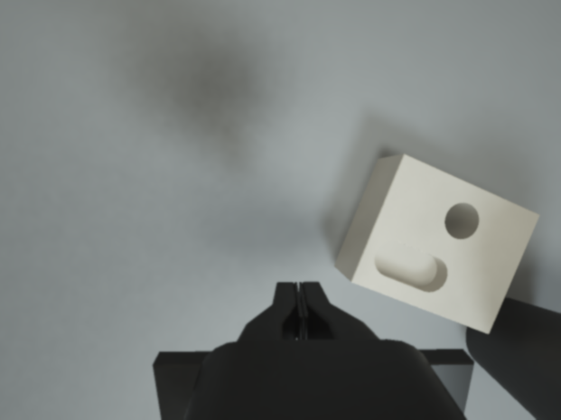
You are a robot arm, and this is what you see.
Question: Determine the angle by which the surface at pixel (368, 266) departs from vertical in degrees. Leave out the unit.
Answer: 90

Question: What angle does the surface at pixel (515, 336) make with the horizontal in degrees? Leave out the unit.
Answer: 83

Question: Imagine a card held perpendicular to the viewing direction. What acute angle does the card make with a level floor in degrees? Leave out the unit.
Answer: 9

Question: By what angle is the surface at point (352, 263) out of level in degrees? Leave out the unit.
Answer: 90

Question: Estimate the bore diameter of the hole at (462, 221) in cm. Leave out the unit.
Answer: 2.4

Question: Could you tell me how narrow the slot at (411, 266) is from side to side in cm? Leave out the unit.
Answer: 2.4

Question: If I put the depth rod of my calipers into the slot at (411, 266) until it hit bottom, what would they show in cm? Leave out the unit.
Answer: 1.0

